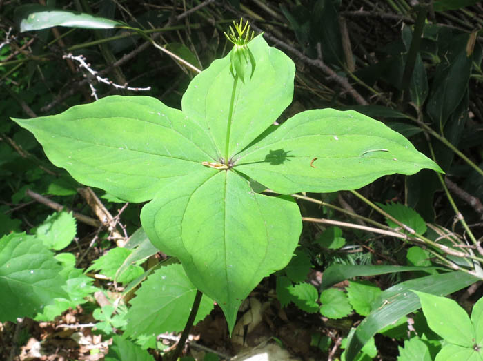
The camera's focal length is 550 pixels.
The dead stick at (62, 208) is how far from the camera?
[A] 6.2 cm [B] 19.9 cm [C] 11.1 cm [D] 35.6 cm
D
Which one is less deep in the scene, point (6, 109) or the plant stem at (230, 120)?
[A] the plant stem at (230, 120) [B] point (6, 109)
A
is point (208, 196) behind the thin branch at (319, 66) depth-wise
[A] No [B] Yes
A
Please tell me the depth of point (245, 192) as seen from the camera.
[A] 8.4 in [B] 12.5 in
A
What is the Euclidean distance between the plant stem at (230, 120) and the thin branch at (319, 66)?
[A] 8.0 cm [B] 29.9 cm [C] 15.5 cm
C
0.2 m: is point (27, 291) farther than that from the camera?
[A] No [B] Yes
B
